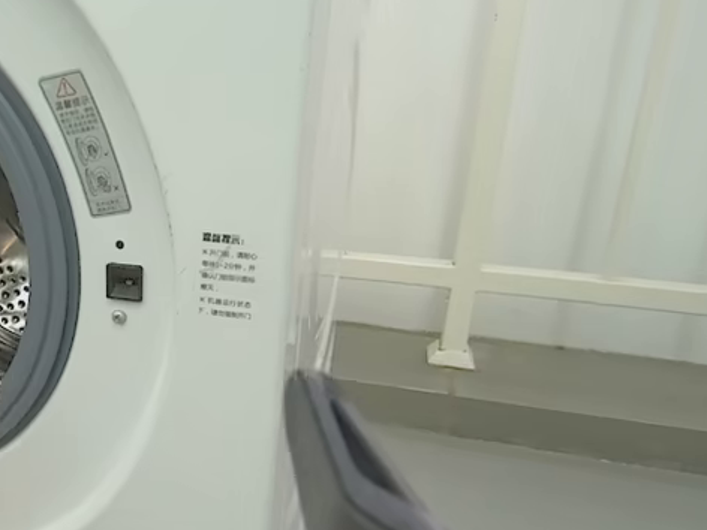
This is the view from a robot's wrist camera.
- Along the viewing direction, how far away is the spot at <116, 84>? (Unit: inches) Number only.
= 14.2
- Next, the distance between the spot at <602, 372> and the white railing located at <656, 289>. (Unit: inches) Number only.
= 7.3
- Of the spot at <492, 216> and the spot at <514, 342>, which sits deeper in the scene?
= spot at <514, 342>
- what is distance between the spot at <402, 83> and the spot at <514, 342>
(Unit: inches) Number only.
= 19.4
- Distance from camera to the white railing located at <656, 289>: does it exceed 30 inches? True or false?
= True
- Distance of the spot at <706, 0> from the lens? (Unit: inches) Number only.
= 46.4
- For this image, determine the depth of the spot at <602, 372>. (Unit: inches) Number only.
= 53.5
- How far off is the spot at <580, 44> from whoever took this picture? (Unit: inches) Number only.
= 47.4
